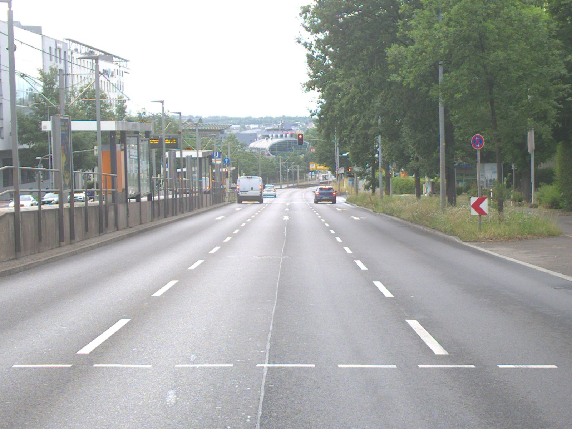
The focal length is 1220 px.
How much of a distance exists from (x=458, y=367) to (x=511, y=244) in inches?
862

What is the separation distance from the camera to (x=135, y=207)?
4064 cm

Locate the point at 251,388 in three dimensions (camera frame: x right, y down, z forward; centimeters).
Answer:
(-27, 135, 956)

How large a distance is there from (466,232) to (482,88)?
4.86 m

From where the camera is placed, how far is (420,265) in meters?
24.7

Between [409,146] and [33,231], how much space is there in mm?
34679

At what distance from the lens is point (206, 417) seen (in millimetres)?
8319

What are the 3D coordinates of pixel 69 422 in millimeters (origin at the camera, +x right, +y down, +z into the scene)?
(-1447, 1381, 8227)

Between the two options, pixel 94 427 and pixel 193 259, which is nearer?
pixel 94 427

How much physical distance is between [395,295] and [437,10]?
21.1 meters

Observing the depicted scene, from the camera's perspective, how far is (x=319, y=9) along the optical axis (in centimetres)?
4673

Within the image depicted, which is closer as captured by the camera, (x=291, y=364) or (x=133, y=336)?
(x=291, y=364)

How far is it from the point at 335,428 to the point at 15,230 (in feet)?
55.5

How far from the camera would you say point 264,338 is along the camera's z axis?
1277cm

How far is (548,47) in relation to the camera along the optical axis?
35.9 metres

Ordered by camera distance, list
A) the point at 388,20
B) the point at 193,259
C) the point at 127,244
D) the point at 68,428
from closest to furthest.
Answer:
the point at 68,428 → the point at 193,259 → the point at 127,244 → the point at 388,20

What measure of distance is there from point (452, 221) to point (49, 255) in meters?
17.2

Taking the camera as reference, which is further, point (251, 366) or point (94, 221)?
point (94, 221)

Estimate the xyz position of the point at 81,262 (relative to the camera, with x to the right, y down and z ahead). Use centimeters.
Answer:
(-418, 99, 2510)

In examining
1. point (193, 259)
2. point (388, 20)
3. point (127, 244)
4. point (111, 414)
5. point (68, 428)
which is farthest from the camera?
point (388, 20)

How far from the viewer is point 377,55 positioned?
45.3m

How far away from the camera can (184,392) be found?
944 centimetres

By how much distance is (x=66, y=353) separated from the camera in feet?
37.6
